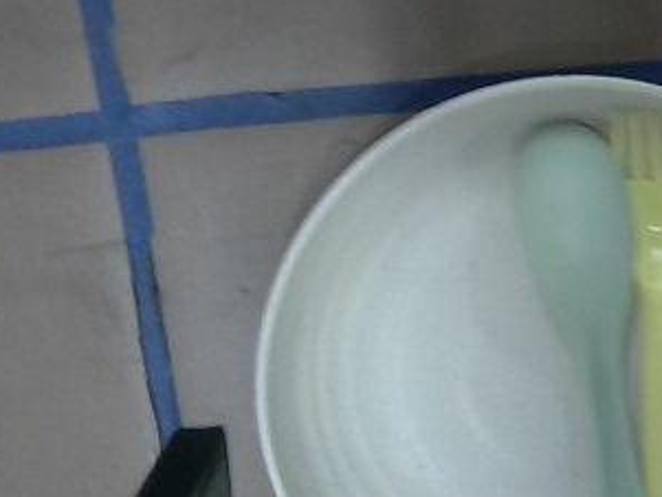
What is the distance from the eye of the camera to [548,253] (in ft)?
1.040

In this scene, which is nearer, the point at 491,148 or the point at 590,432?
the point at 491,148

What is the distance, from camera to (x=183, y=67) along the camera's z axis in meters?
0.328

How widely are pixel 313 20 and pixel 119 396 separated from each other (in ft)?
0.462

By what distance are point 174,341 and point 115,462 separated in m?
0.048

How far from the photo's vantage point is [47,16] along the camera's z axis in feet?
1.076

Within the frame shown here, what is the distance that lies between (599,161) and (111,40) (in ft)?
0.511

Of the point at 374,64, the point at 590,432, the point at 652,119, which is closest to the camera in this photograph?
the point at 652,119

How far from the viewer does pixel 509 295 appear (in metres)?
0.337

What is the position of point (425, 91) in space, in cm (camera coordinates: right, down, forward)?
(3.0, -5.0, 32.3)

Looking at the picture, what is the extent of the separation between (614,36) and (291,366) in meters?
0.146

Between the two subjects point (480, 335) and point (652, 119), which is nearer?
point (652, 119)

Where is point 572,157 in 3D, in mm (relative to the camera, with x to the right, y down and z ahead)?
(74, -28, 311)

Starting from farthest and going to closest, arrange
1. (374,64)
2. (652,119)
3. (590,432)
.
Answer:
(590,432)
(374,64)
(652,119)

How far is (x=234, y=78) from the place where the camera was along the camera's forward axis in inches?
12.89

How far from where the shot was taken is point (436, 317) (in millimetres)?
340

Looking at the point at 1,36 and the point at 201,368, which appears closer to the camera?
the point at 1,36

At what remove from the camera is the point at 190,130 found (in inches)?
13.11

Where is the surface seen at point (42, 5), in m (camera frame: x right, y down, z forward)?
(-0.088, -0.075, 0.327)

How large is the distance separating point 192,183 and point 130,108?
30 mm

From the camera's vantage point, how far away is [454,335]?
0.341m

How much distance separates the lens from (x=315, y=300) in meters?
0.328

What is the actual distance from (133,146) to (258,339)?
75 mm
